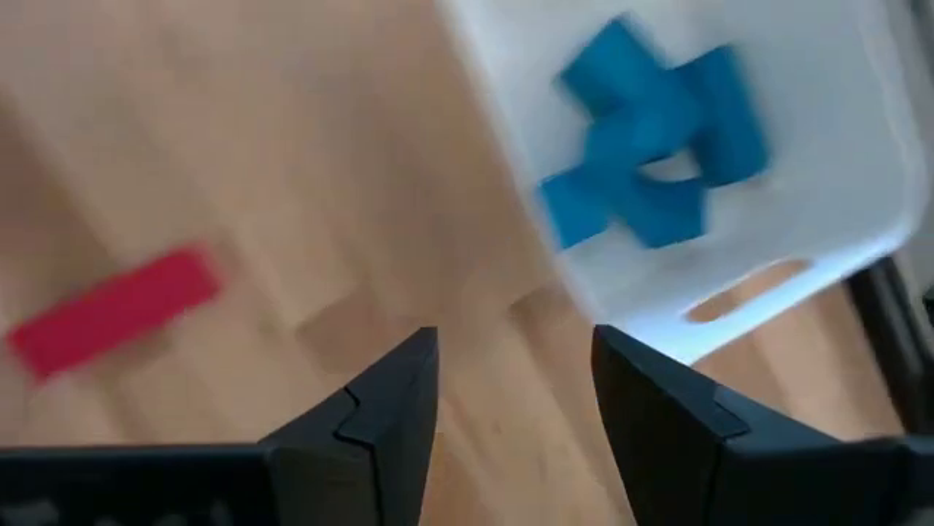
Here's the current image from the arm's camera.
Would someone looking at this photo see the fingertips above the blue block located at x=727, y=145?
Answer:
No.
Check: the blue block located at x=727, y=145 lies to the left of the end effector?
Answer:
No.
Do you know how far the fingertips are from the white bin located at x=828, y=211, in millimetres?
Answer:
About 180 millimetres.
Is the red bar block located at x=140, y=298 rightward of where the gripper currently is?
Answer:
No.
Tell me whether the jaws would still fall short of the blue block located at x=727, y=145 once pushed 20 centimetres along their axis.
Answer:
No.
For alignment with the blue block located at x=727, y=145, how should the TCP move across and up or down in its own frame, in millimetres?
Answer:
Right 109 millimetres and up 30 millimetres.
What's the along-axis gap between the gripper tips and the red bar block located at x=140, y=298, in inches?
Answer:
About 3.1 inches.
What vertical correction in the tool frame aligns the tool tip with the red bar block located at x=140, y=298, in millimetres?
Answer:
Down 25 millimetres.
